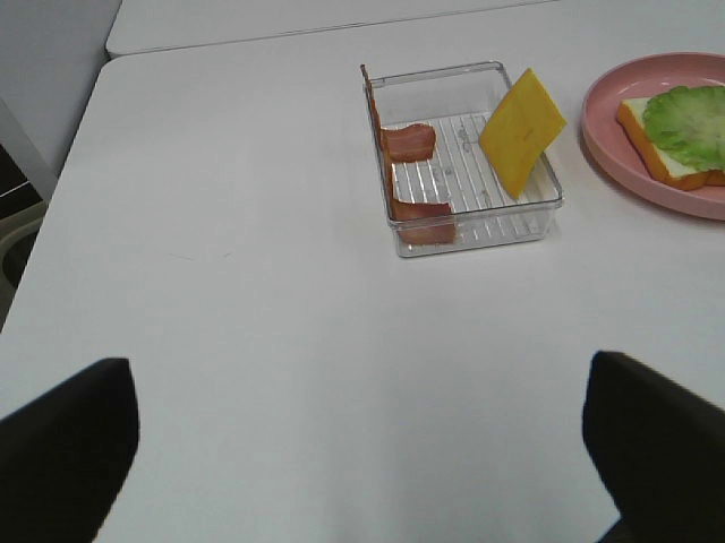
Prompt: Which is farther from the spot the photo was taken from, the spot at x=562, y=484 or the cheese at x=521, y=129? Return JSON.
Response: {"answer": "cheese at x=521, y=129"}

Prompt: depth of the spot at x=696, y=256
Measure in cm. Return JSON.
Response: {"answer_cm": 43.2}

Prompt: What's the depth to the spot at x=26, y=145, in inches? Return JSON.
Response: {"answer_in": 21.6}

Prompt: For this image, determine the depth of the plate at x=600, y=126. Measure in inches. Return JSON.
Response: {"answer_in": 20.7}

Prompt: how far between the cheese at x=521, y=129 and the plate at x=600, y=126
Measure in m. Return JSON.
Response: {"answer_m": 0.105}

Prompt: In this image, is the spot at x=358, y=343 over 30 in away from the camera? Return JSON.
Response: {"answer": false}

